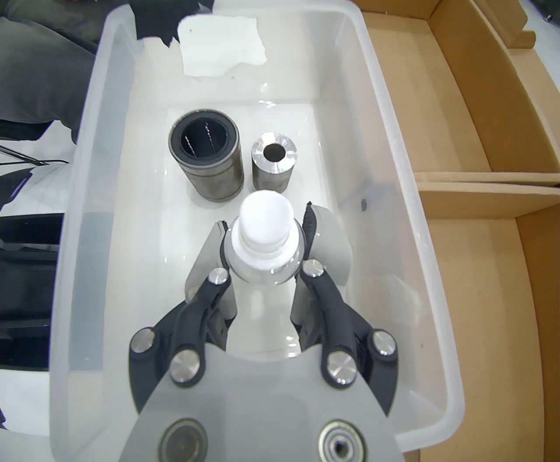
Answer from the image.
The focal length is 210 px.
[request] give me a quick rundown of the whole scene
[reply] A two-finger gripper is reaching into a translucent plastic bin and is around a bottle with a white cap. Two metal cylinders with open centers stand in the bin just beyond it, one wider with a dark lining. Cardboard boxes sit to the right, and someone in dark clothing is partly visible at the upper left.
[request] Straight-line distance, the smaller steel bushing at x=273, y=162 to point x=157, y=320, in mm? Digits only.
[reply] 171
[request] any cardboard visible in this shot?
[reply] Yes, on the right
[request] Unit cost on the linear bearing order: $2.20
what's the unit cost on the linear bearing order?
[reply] The unit cost is $2.20.
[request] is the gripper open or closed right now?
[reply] Closed around an object
